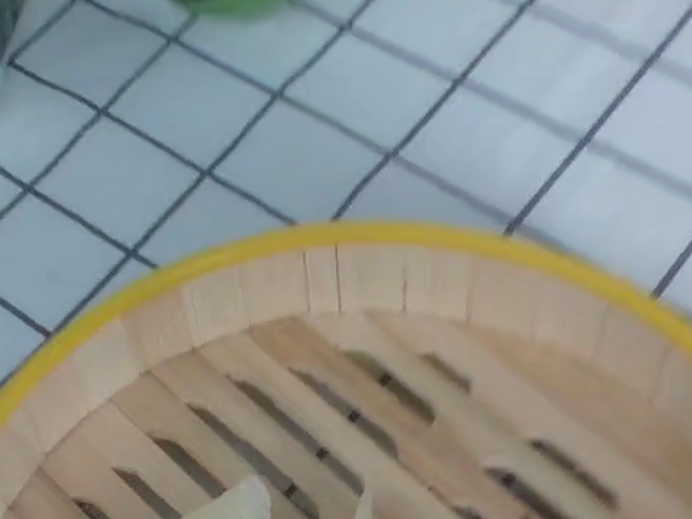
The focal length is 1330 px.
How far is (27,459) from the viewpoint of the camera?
14.69 inches

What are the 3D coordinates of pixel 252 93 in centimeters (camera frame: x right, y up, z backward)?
(-3.6, 6.4, -51.6)

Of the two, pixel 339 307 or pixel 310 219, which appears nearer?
pixel 339 307

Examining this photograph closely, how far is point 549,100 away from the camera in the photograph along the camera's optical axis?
1.662 ft

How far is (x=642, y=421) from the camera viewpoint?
0.391m

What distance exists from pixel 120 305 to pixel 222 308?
3.4cm

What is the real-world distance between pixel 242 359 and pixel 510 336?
80mm

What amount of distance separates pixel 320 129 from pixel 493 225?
0.077m

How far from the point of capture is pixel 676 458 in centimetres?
38.5

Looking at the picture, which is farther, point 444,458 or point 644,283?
point 644,283

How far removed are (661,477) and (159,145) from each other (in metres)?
0.223

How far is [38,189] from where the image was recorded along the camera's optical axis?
19.31 inches

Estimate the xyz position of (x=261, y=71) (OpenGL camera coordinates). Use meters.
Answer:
(-0.033, 0.073, -0.522)

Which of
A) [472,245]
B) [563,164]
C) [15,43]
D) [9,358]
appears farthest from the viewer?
[15,43]

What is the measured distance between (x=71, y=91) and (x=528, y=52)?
176 millimetres

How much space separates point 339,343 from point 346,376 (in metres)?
0.012

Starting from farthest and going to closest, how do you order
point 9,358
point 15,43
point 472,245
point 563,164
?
point 15,43 → point 563,164 → point 9,358 → point 472,245

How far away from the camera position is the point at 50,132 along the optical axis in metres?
0.506

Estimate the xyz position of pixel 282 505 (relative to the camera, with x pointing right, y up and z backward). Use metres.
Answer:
(-0.018, -0.071, -0.383)

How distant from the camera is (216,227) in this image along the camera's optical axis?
0.478m

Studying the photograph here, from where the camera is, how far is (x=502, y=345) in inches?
15.91

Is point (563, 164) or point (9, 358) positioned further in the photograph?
point (563, 164)

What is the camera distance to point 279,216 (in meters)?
0.480
